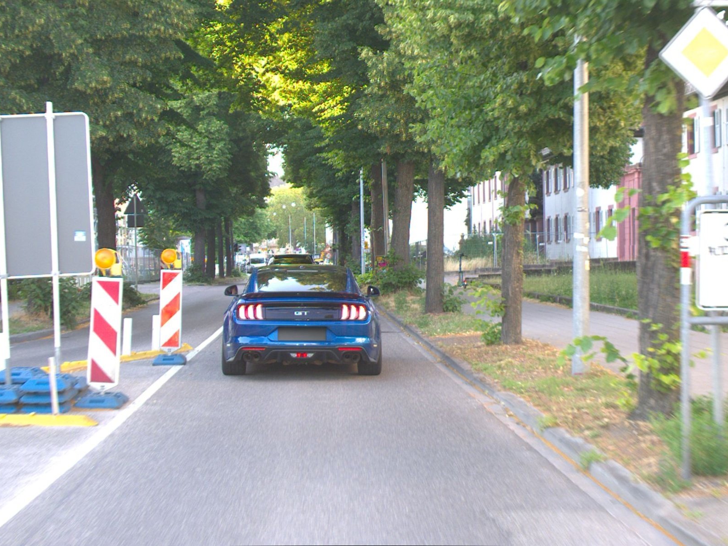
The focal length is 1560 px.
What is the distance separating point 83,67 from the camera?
32.8 m

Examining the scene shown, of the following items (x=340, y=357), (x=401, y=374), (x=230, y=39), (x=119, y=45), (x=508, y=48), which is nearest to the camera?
(x=340, y=357)

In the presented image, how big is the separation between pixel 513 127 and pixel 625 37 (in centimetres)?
951

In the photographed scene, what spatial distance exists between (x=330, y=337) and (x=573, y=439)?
584 centimetres

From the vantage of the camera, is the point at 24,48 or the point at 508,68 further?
the point at 24,48

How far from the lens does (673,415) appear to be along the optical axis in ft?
38.2

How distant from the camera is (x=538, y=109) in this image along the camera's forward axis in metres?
19.9

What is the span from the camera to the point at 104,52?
3253cm

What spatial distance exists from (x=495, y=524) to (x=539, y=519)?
26cm

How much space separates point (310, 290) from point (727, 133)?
141 ft

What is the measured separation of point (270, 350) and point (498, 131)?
5550 millimetres

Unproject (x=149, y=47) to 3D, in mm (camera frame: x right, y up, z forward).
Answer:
(-4563, 4772, 33135)

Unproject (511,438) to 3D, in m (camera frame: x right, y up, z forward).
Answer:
(1.20, -1.34, 12.69)

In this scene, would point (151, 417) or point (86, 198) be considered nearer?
point (151, 417)

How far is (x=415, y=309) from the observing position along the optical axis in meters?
34.7

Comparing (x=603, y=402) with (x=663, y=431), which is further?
(x=603, y=402)

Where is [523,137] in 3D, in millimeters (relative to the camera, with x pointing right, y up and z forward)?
(2155, 1818, 21007)

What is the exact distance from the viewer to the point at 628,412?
13270 millimetres

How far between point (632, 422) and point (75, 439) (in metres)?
4.45

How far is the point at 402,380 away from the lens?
18.2 m

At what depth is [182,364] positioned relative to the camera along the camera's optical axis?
67.8 ft

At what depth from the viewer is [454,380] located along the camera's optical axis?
18290 mm

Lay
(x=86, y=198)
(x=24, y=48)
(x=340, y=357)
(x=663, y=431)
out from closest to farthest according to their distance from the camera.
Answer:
(x=663, y=431) → (x=86, y=198) → (x=340, y=357) → (x=24, y=48)
